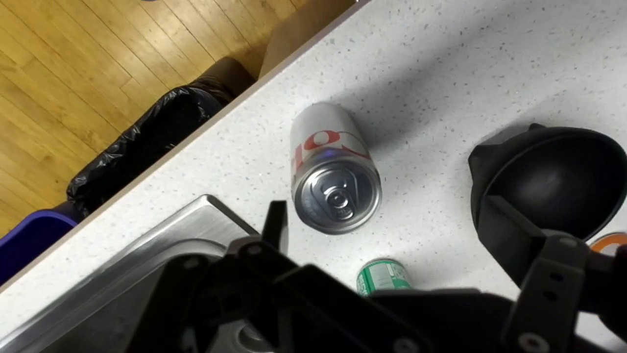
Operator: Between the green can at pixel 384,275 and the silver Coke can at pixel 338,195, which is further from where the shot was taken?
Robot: The green can is further.
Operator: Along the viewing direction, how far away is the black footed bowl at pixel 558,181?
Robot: About 32.9 centimeters from the camera.
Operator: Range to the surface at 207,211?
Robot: That's 33.4 centimeters.
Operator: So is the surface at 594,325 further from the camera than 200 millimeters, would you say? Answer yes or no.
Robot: Yes
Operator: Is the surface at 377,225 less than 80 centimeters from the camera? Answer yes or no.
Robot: Yes
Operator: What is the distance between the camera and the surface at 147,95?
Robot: 113.5 centimeters or so.
